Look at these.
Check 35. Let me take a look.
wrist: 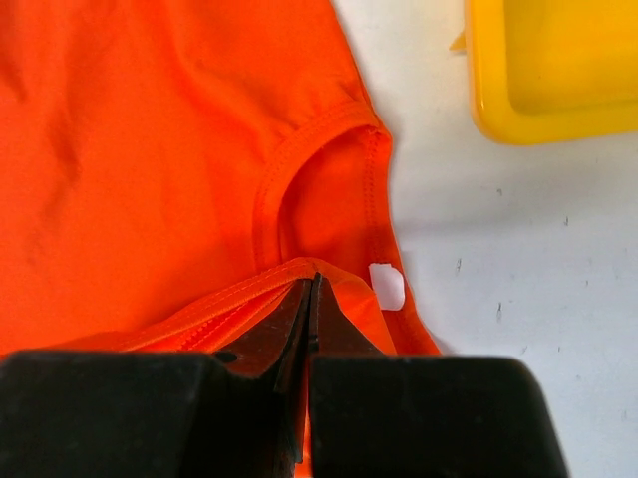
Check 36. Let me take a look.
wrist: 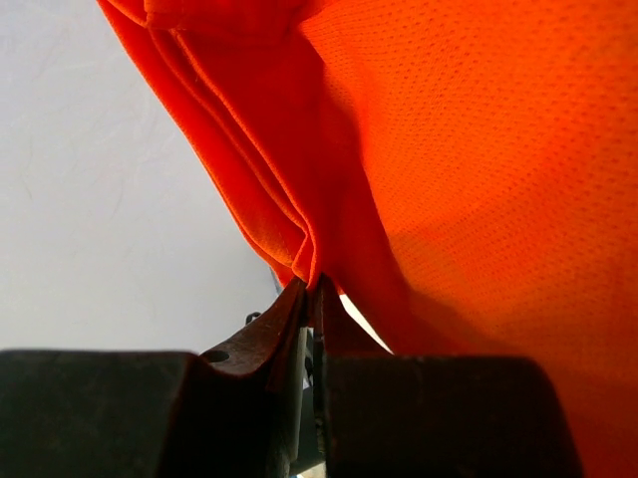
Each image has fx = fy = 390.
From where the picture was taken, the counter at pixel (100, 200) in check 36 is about 50 cm away.
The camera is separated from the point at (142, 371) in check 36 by 3 cm.
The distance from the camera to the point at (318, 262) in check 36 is 13 cm.
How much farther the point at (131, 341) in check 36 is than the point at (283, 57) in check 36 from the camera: 44 cm.
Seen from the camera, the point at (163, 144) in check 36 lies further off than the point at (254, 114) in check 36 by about 38 cm.
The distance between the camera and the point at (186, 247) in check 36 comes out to 56 cm.
